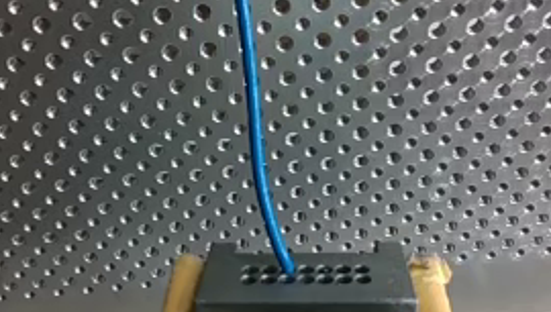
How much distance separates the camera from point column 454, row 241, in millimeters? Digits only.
414

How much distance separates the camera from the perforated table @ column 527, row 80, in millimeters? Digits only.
347

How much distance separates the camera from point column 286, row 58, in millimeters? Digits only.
333

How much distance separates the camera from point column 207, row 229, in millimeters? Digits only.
398

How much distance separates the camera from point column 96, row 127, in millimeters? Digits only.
353

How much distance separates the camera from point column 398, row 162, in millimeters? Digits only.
372

